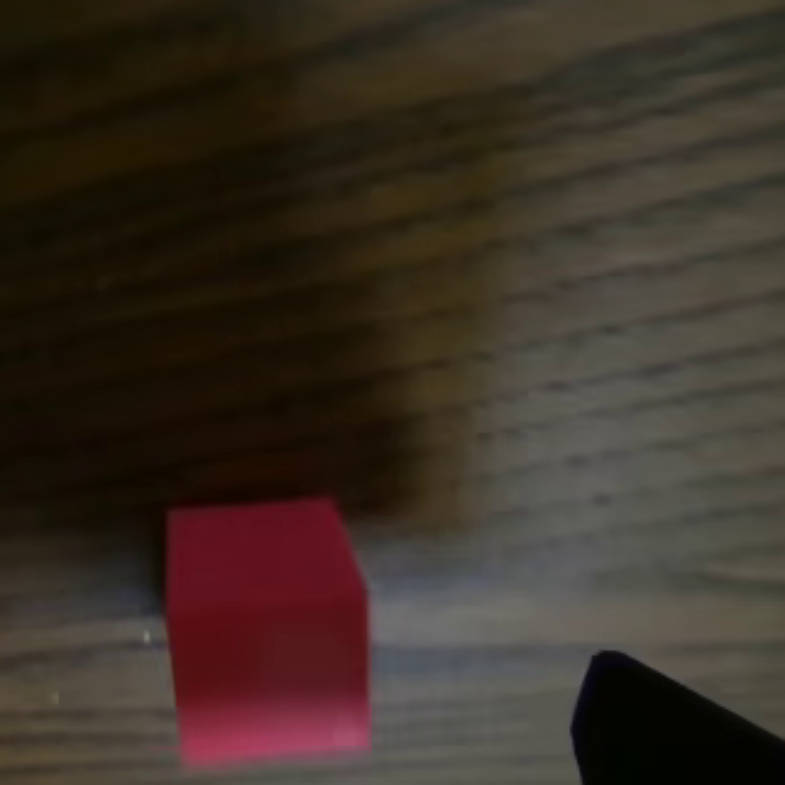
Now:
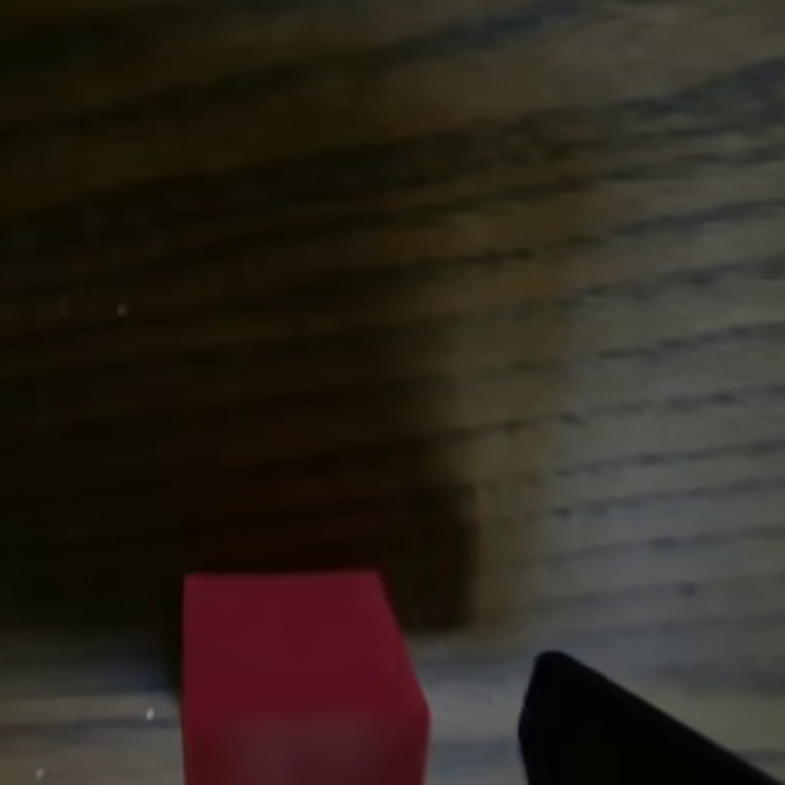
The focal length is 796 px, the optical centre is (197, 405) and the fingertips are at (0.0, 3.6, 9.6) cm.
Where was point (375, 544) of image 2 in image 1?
[329, 472]
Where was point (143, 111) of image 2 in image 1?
[107, 118]
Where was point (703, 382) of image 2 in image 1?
[593, 317]
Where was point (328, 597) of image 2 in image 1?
[290, 525]
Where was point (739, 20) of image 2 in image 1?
[587, 14]
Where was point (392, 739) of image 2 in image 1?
[342, 630]
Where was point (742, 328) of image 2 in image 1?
[618, 270]
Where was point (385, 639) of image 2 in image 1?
[338, 556]
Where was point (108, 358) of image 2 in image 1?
[93, 325]
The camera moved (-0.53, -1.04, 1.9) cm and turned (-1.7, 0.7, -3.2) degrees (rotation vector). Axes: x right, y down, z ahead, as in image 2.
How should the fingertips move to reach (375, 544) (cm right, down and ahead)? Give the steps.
In image 1: (329, 472)
Lens distortion: small
With the camera's turn undone = (329, 472) rotated by (1.7, -0.7, 3.2) degrees = (315, 455)
Parallax in y = 455 - 544 = -89 px
Pixels from centre = 455 - 405 = 50 px
Depth = (focal length * move down - pixels from centre * move ahead) / parallax = (796 * (-1.04) - 50 * 1.9) / (-89) = (-827.84 - 95) / (-89) = -922.84 / (-89) = 10.4 cm
Right of the camera = (x - centre x) * depth / focal length = (375 - 197) * 10.4 / 796 = 2.3 cm
Down from the camera = (y - centre y) * depth / focal length = (544 - 405) * 10.4 / 796 = 1.8 cm
From the fingertips = (right, down, depth) - fingertips = (2.3, 1.8, 10.4) - (0.0, 3.6, 9.6) = (2.3, -1.8, 0.8) cm
Between the fingers? no
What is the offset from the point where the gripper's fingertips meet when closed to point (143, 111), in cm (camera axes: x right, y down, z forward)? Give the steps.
In image 1: (107, 118)
Lens distortion: small
With the camera's turn undone = (107, 118) rotated by (1.7, -0.7, 3.2) degrees = (113, 86)
Parallax in x = 113 - 143 = -30 px
Pixels from centre = 113 - 197 = -84 px
Depth = (focal length * move right - pixels from centre * move ahead) / parallax = (796 * (-0.53) - (-84) * 1.9) / (-30) = (-421.88 - (-159.6)) / (-30) = -262.28 / (-30) = 8.7 cm
Right of the camera = (x - centre x) * depth / focal length = (143 - 197) * 8.7 / 796 = -0.6 cm
Down from the camera = (y - centre y) * depth / focal length = (111 - 405) * 8.7 / 796 = -3.2 cm
From the fingertips = (right, down, depth) - fingertips = (-0.6, -3.2, 8.7) - (0.0, 3.6, 9.6) = (-0.6, -6.8, -0.9) cm
Between the fingers? no
